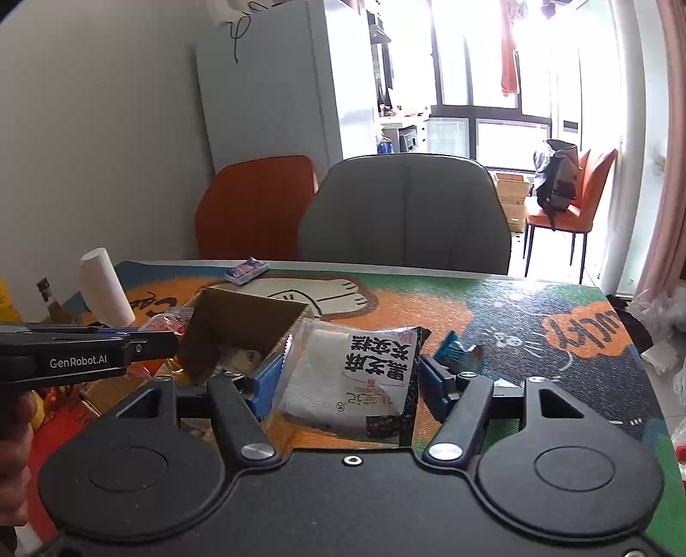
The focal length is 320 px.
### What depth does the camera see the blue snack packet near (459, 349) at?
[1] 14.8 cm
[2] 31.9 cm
[2]

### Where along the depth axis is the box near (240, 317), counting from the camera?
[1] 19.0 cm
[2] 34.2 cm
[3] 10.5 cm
[2]

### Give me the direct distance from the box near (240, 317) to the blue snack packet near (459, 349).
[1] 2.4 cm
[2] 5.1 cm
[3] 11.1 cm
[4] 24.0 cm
[4]

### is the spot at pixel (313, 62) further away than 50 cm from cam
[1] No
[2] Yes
[2]

